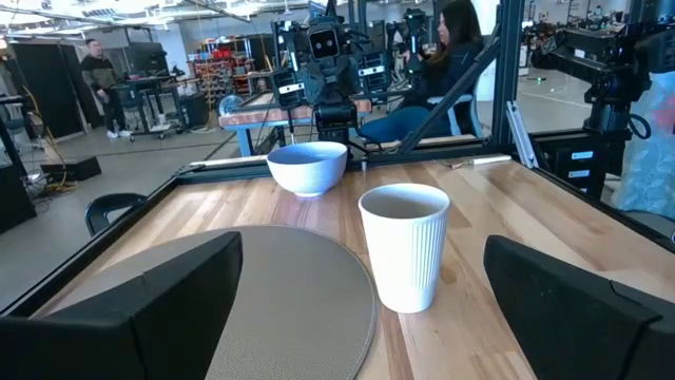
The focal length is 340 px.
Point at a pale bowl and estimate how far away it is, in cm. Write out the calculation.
Pixel: (307, 170)
Endpoints: (269, 169), (344, 169)
Apparent size = 344 - 269 = 75 px
Physical size ≈ 13.7 cm
Depth = focal length * physical size / apparent size = 340 * 13.7 / 75 = 62.1 cm
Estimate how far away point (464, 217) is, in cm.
51.4
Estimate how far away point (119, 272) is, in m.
0.436
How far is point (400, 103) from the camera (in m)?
2.148
